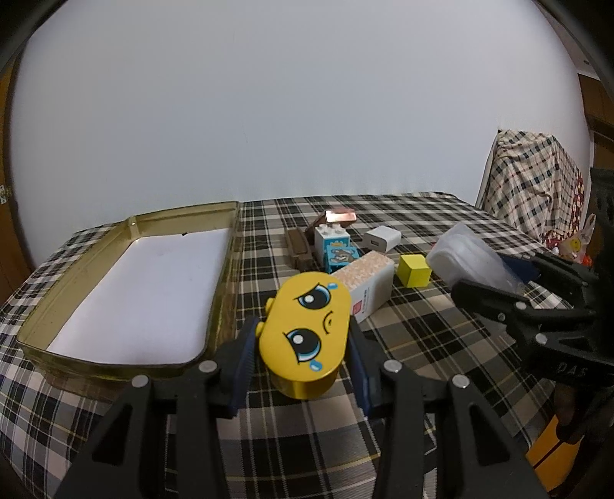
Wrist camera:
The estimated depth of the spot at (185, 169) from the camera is 439mm.
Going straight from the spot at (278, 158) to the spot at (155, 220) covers 289mm.
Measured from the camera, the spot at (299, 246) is 276mm away.
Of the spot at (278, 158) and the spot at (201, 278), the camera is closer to the spot at (201, 278).
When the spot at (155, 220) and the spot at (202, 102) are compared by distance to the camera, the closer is the spot at (155, 220).
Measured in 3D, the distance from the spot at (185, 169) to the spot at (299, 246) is 350mm.
